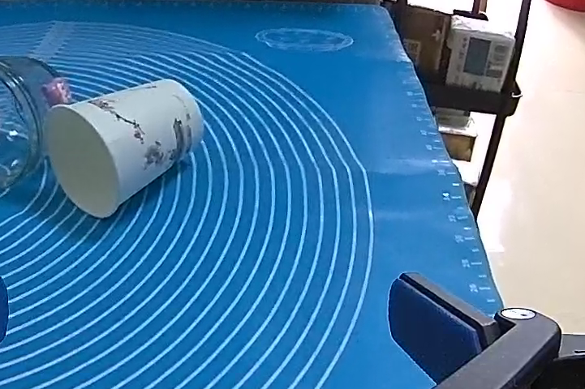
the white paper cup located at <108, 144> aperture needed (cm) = 5.8
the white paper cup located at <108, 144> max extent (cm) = 9.6
